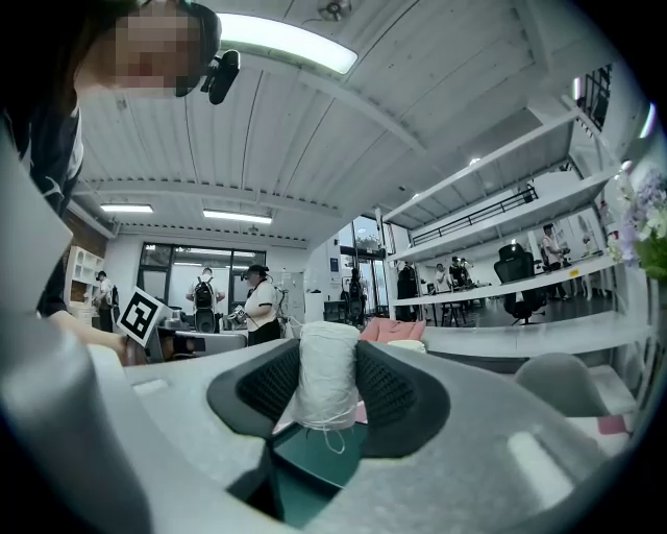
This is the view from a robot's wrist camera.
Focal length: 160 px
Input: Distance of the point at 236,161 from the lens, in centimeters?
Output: approximately 173.7 centimeters
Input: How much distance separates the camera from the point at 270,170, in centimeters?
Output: approximately 201.6 centimeters
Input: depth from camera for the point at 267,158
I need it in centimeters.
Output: approximately 179.2 centimeters
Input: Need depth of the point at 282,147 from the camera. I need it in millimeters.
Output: approximately 1670 millimeters
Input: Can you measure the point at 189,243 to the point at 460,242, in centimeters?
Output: approximately 533.2 centimeters
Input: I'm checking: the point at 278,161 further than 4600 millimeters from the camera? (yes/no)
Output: no
